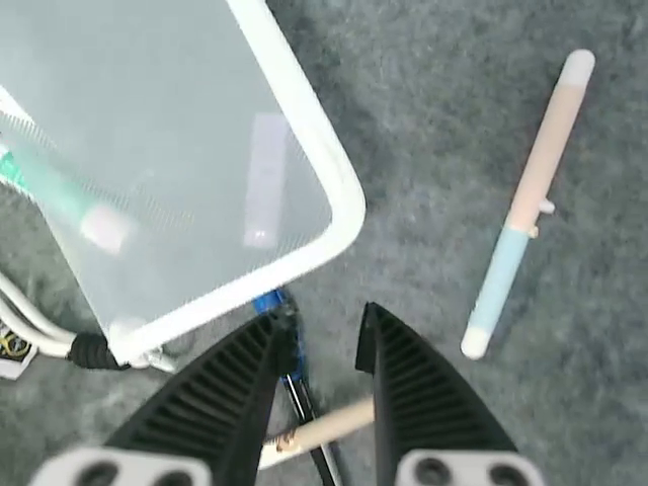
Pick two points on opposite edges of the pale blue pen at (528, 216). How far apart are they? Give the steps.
True size ~ 14.4 cm
Edge pixels: (476, 358), (589, 51)
Size in pixels = sqrt((589 - 476)**2 + (358 - 51)**2) = 327 px
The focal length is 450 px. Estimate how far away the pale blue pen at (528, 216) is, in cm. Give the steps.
Depth = focal length * true size / size in pixels = 450 * 14.4 / 327 = 19.8 cm
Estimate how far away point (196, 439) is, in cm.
8.3
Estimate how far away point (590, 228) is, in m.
0.208
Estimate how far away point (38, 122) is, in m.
0.233
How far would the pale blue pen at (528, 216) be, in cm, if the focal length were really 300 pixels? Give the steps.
Depth = focal length * true size / size in pixels = 300 * 14.4 / 327 = 13.2 cm
